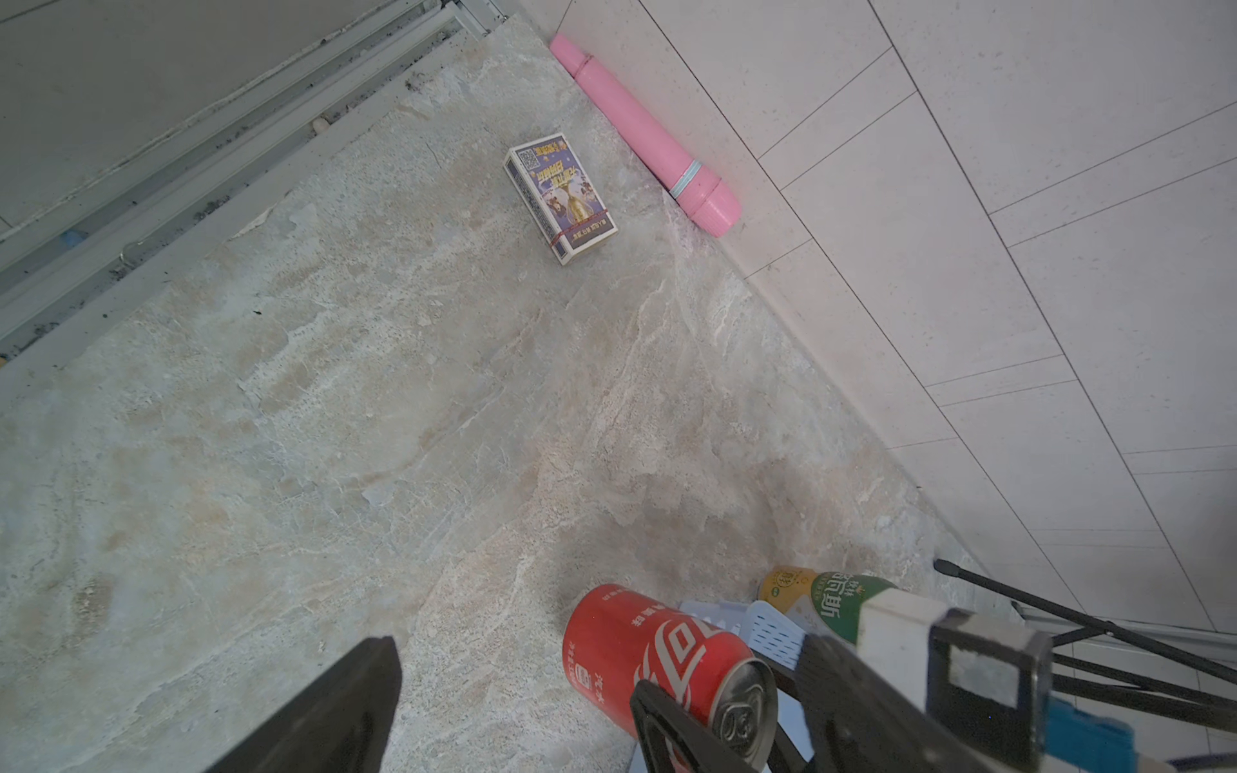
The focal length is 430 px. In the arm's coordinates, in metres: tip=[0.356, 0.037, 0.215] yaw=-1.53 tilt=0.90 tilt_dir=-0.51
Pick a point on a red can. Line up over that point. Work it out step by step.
Red can: at (629, 639)
Going straight down, the gripper lands at: (417, 575)
Gap right in the picture ≈ 0.099 m
Gap up in the picture ≈ -0.032 m
Picture right, in the arm's axes = (cos(yaw), sin(yaw)) = (cos(-1.53), sin(-1.53)) = (0.041, -0.999)
Picture up, in the arm's axes = (-sin(yaw), cos(yaw)) = (0.999, 0.041)
Move = gap right × picture right + gap up × picture up = 0.099 × (0.041, -0.999) + (-0.032) × (0.999, 0.041) = (-0.028, -0.100) m
Target = tip + move = (0.356, 0.037) + (-0.028, -0.100) = (0.328, -0.063) m
Length of the move = √((-0.028)² + (-0.100)²) = 0.104 m
Lined up already (within 0.02 m)? 0.104 ≥ 0.02, so no
